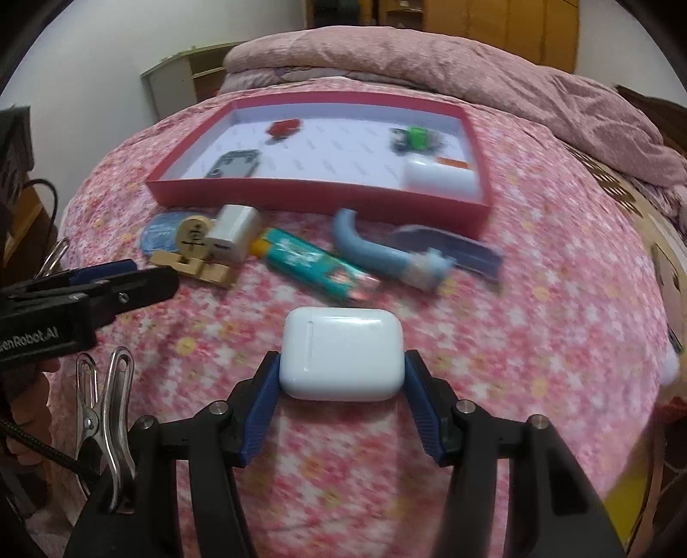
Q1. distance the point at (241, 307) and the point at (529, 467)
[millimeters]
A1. approximately 155 mm

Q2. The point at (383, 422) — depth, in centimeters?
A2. approximately 11.3 cm

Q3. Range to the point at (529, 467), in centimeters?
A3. approximately 4.7 cm

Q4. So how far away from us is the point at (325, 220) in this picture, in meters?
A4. approximately 0.174 m

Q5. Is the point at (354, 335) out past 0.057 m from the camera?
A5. yes

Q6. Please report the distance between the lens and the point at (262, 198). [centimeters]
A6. approximately 17.4 cm

